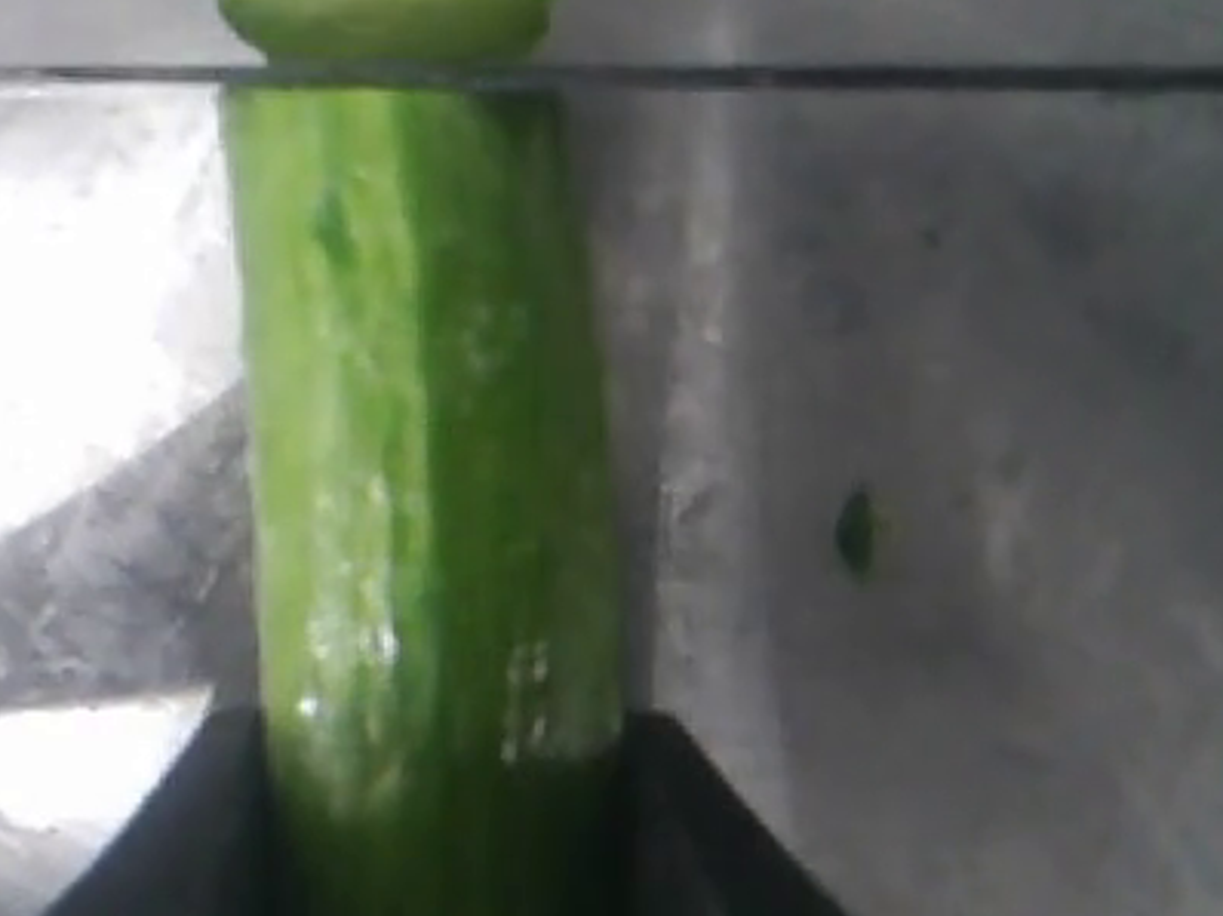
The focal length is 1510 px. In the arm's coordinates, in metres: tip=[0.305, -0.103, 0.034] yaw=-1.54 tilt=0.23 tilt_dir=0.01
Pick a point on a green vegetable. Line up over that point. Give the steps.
Green vegetable: pixel (428, 517)
Spot straight below the gripper: (443, 823)
Error right in the picture ≈ -0.001 m
Error up in the picture ≈ 0.028 m
Picture right, in the arm's axes = (cos(yaw), sin(yaw)) = (cos(-1.54), sin(-1.54)) = (0.031, -1.000)
Picture up, in the arm's axes = (-sin(yaw), cos(yaw)) = (1.000, 0.031)
Move = error right · picture right + error up · picture up = -0.001 · (0.031, -1.000) + 0.028 · (1.000, 0.031) = (0.028, 0.002) m
New position = tip + move = (0.305, -0.103) + (0.028, 0.002) = (0.333, -0.101) m
Distance to move = √(0.028² + 0.002²) = 0.028 m
Lined up before moving (within 0.02 m)? 0.028 ≥ 0.02, so no
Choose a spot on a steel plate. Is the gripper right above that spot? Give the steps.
Steel plate: pixel (1046, 674)
Spot straight below the gripper: (443, 823)
Error right in the picture ≈ 0.052 m
Error up in the picture ≈ 0.008 m
Picture right, in the arm's axes = (cos(yaw), sin(yaw)) = (cos(-1.54), sin(-1.54)) = (0.031, -1.000)
Picture up, in the arm's axes = (-sin(yaw), cos(yaw)) = (1.000, 0.031)
Move = error right · picture right + error up · picture up = 0.052 · (0.031, -1.000) + 0.008 · (1.000, 0.031) = (0.010, -0.052) m
New position = tip + move = (0.305, -0.103) + (0.010, -0.052) = (0.315, -0.155) m
Distance to move = √(0.010² + (-0.052)²) = 0.053 m
Lined up (within 0.02 m)? 0.053 ≥ 0.02, so no
